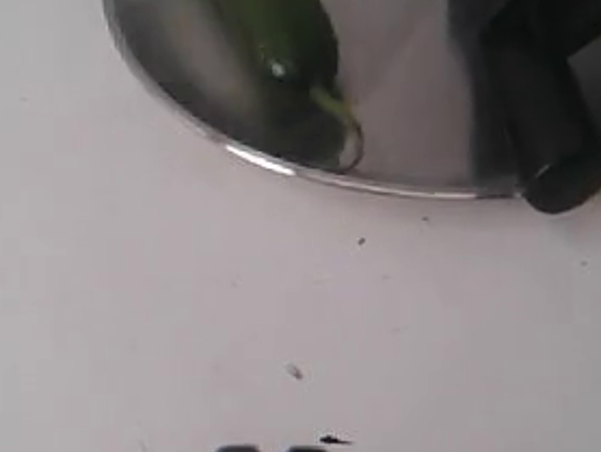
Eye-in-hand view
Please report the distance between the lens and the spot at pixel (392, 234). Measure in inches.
about 11.5 in
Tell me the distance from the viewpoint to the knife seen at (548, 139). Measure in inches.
about 10.6 in
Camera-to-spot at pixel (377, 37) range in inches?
about 13.5 in
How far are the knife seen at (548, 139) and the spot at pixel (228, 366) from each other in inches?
about 3.9 in
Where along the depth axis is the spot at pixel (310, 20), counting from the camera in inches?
about 12.7 in
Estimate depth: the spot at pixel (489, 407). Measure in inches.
about 9.9 in
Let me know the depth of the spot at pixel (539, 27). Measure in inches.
about 11.2 in
